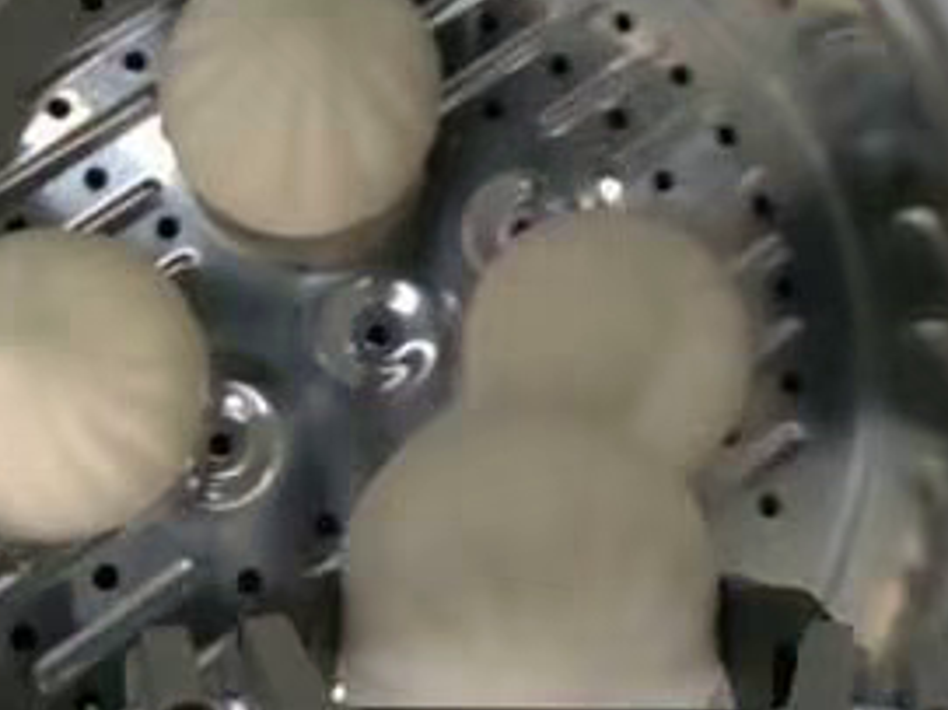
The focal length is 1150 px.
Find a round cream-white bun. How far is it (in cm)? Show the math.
Location: (47, 379)
Edge pixels: (48, 232), (48, 540)
Size in the image = 540 − 232 = 308 px
Physical size ≈ 7.3 cm
Depth = focal length × physical size ÷ size in the image = 1150 × 7.3 ÷ 308 = 27.3 cm
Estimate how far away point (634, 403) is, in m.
0.275
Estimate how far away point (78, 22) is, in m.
0.327
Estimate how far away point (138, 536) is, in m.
0.301
